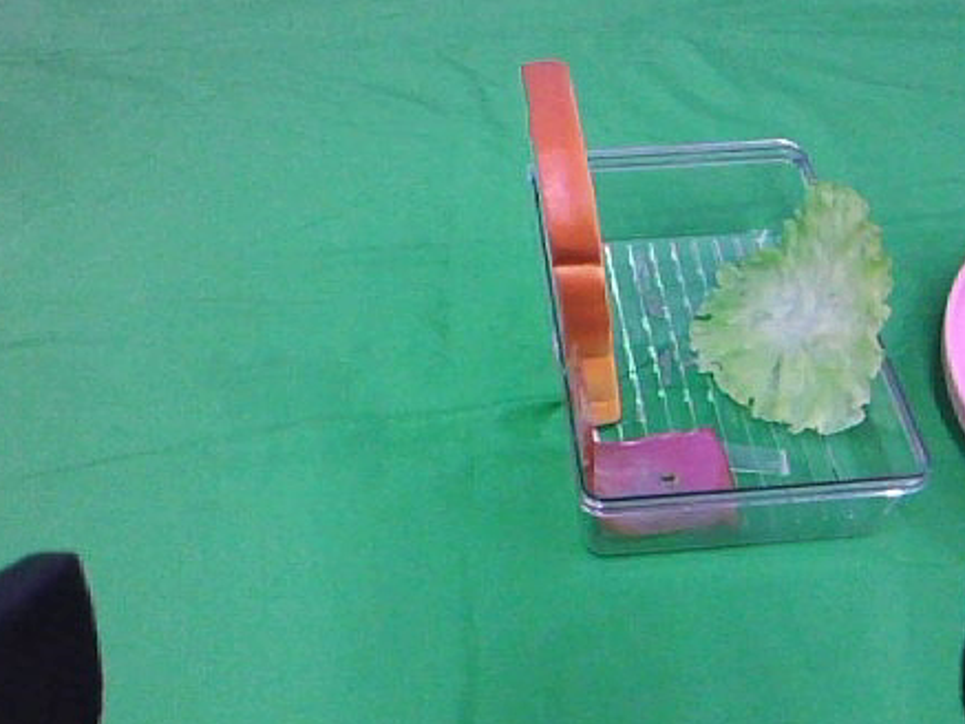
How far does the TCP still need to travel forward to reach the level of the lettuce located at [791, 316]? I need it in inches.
14.2
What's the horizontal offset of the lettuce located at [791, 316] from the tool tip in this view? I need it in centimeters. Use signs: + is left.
-12.4
